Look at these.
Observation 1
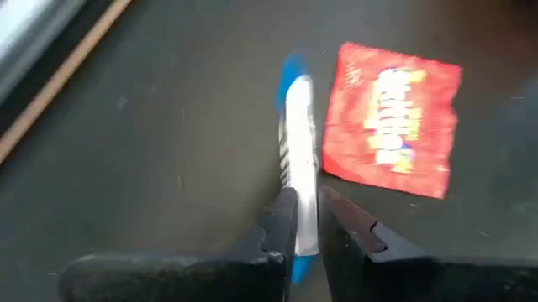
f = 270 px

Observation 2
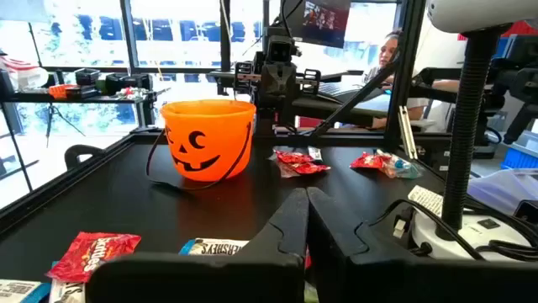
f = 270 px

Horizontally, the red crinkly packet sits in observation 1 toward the right.
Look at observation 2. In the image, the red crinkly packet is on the left.
